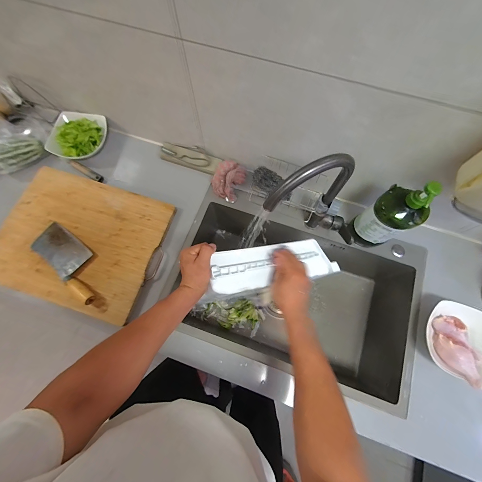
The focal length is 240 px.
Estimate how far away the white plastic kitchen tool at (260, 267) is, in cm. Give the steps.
Edges: (210, 283), (338, 265)
True size across the line of sight ≈ 29.9 cm
Size in the image = √((338 - 210)² + (283 - 265)²) = 129 px
Distance = focal length × true size / size in the image = 240 × 29.9 / 129 = 55.6 cm
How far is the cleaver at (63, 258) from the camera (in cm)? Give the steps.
Edges: (38, 236), (95, 298)
True size across the line of sight ≈ 22.8 cm
Size in the image = √((95 - 38)² + (298 - 236)²) = 84 px
Distance = focal length × true size / size in the image = 240 × 22.8 / 84 = 65.1 cm
